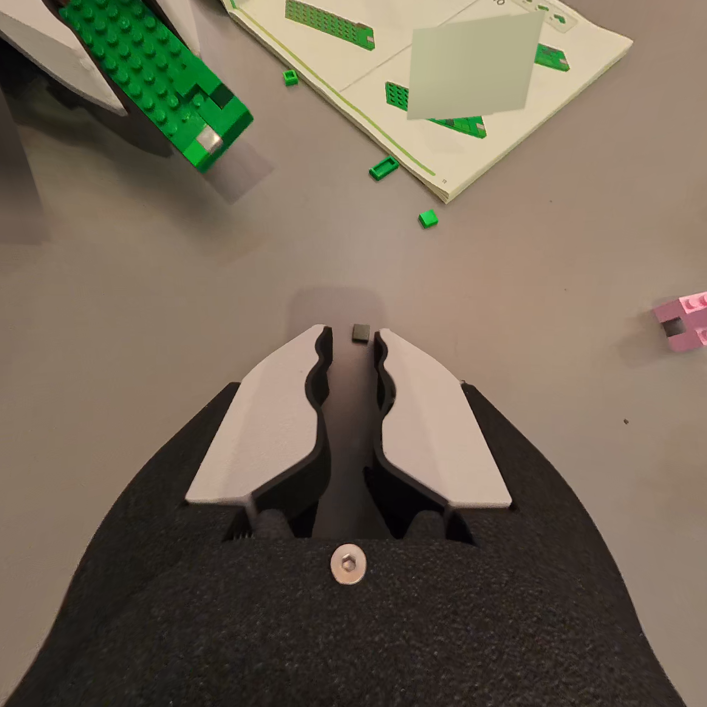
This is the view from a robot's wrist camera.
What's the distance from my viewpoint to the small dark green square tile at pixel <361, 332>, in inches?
about 5.8 in
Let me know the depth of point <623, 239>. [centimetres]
about 16.7 cm
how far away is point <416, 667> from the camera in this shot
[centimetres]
about 4.0 cm
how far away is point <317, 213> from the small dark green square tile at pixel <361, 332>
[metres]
about 0.073 m
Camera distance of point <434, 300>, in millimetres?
about 156 mm
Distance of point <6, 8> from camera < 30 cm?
yes
